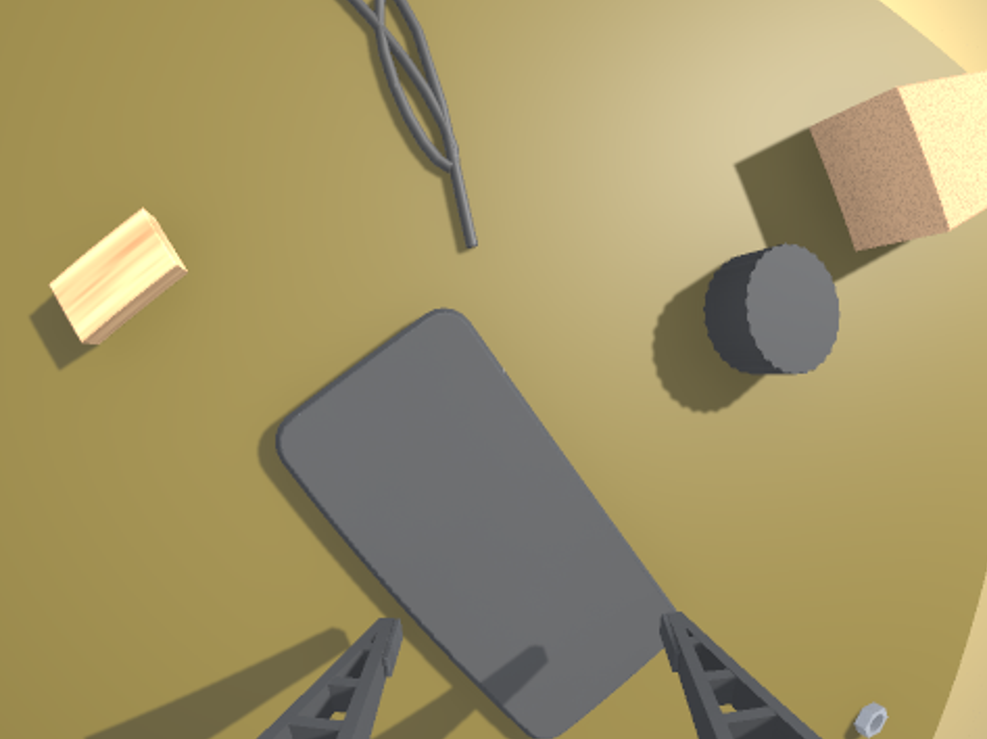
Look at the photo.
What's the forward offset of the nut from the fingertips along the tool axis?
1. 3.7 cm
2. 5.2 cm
2

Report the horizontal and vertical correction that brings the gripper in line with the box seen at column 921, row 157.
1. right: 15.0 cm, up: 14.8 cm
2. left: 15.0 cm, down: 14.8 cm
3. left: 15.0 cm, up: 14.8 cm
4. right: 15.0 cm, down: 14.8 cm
1

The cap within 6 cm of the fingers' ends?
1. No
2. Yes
1

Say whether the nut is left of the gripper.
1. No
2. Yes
1

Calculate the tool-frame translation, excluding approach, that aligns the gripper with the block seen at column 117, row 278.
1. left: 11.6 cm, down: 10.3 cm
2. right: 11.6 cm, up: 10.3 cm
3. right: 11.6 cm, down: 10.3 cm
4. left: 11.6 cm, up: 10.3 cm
4

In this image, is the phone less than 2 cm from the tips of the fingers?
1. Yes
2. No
2

